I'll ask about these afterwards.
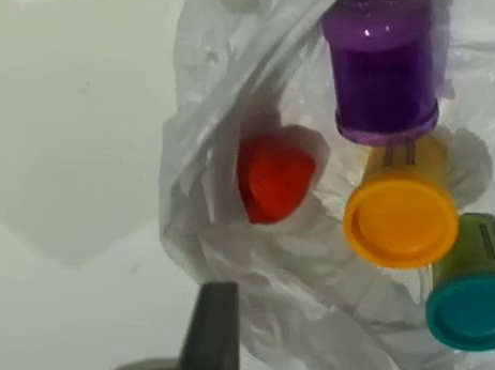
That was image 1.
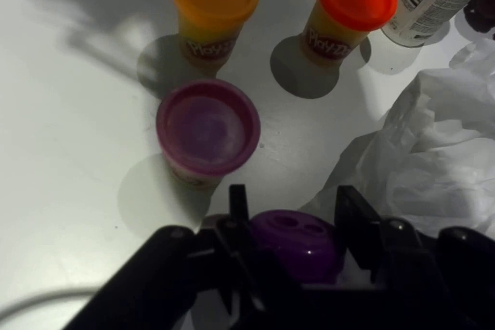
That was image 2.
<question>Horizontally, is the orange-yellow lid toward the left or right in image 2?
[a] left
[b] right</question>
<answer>b</answer>
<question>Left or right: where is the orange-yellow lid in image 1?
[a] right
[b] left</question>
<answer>a</answer>
